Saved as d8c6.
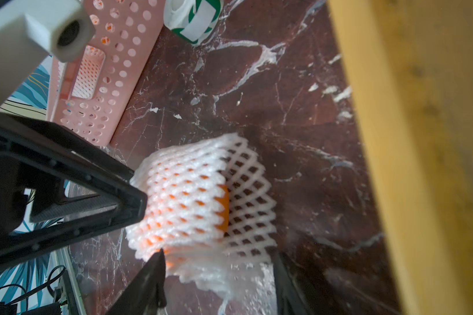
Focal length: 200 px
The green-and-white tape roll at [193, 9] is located 17cm from the end effector's fingertips.
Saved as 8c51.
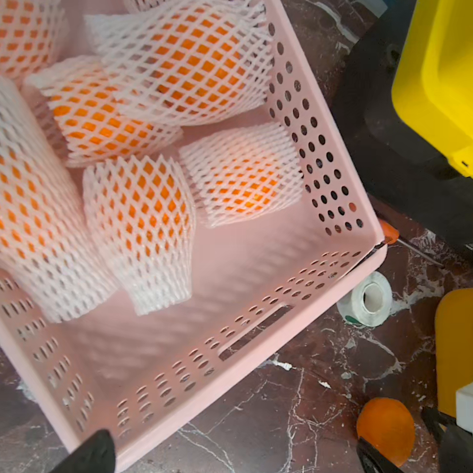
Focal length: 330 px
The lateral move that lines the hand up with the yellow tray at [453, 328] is 20cm right.
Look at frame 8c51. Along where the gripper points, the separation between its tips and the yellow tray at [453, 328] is 24cm.
